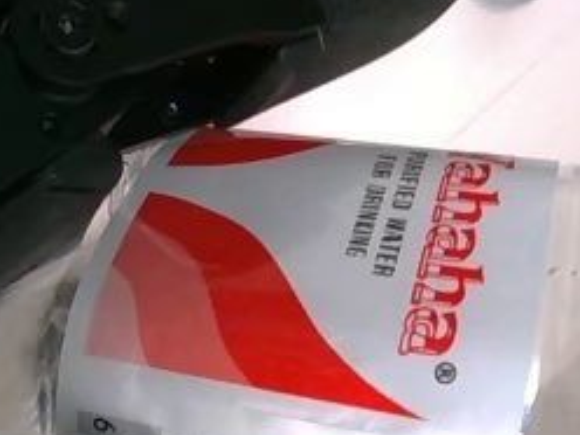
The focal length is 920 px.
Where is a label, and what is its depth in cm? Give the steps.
Location: (298, 347)
Opposite edges: (63, 347), (524, 407)
Size in the image = sqrt((524 - 63)**2 + (407 - 347)**2) = 465 px
True size ~ 4.7 cm
Distance from the camera = focal length * true size / size in the image = 920 * 4.7 / 465 = 9.3 cm
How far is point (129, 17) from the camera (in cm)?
8.5
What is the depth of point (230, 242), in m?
0.10
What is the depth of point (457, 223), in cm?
9.3
